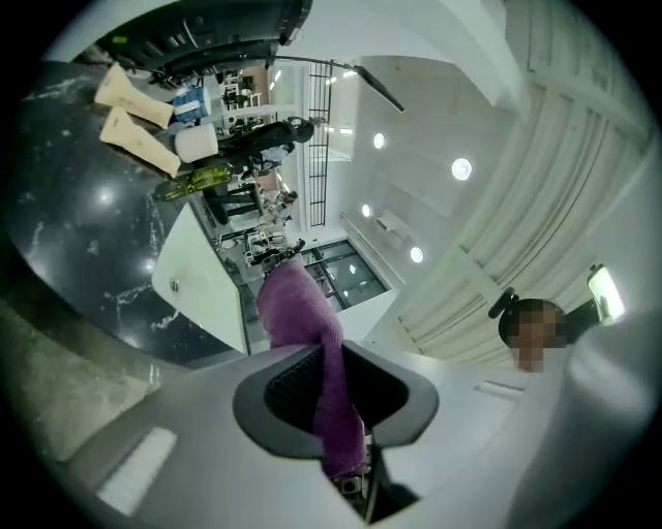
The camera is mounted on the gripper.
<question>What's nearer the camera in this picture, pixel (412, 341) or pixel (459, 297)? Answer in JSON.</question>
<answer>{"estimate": "pixel (459, 297)"}</answer>
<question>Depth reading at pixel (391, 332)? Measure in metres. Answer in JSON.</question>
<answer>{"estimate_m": 2.9}</answer>
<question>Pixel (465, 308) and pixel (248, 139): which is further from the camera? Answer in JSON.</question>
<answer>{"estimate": "pixel (465, 308)"}</answer>
